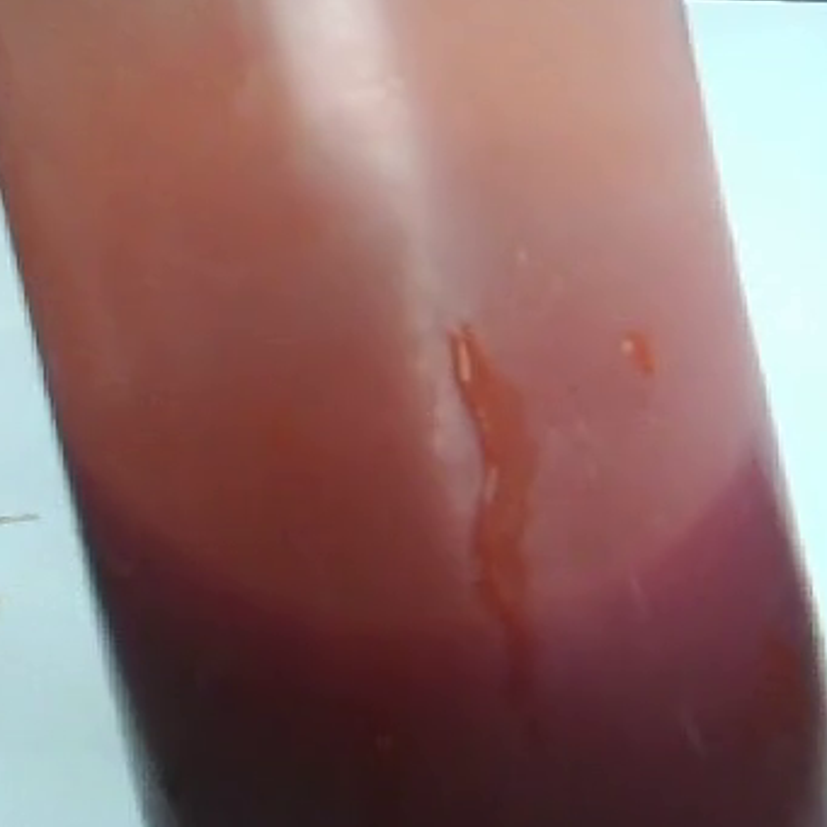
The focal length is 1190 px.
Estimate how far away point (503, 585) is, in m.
0.085
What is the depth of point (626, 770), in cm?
8.8
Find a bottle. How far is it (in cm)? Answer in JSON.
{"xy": [333, 59], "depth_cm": 8.3}
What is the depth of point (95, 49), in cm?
8.7
